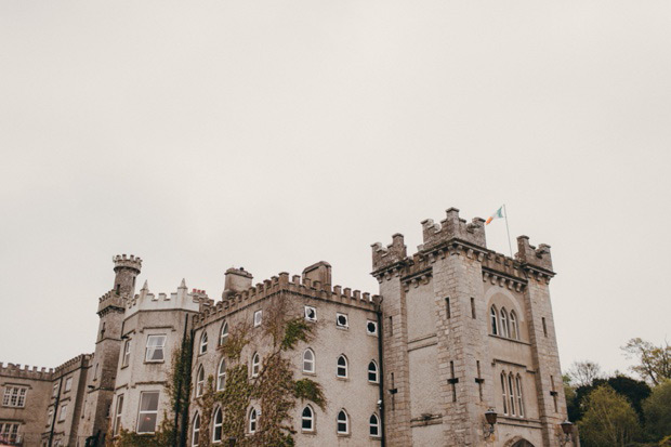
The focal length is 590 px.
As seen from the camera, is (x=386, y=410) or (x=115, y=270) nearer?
(x=386, y=410)

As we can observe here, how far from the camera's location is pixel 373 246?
127 ft

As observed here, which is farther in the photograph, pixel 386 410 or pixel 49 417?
pixel 49 417

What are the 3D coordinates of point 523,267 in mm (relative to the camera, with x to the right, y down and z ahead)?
(11459, 2708, 36281)

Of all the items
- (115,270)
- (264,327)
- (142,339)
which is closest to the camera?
(264,327)

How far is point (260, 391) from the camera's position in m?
31.8

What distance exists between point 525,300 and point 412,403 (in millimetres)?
9454

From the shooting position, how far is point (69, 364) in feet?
188

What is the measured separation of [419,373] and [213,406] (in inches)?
486

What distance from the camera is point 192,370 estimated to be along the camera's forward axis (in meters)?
38.8

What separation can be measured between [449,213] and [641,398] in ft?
110

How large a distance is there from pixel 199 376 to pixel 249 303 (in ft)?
21.7

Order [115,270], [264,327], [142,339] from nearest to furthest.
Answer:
[264,327], [142,339], [115,270]

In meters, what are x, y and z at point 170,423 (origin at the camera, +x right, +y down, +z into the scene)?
(-10.24, 12.42, 36.88)

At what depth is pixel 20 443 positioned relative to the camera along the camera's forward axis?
183 ft

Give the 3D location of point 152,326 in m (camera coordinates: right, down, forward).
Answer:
(-12.21, 6.84, 39.56)

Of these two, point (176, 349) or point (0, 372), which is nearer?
point (176, 349)

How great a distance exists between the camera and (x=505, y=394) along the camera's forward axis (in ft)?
105

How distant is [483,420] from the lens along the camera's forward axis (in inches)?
1163

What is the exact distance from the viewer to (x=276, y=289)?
33.5 m

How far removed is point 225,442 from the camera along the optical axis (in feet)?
100

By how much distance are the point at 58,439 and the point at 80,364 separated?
22.3 feet

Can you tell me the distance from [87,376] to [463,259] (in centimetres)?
3844
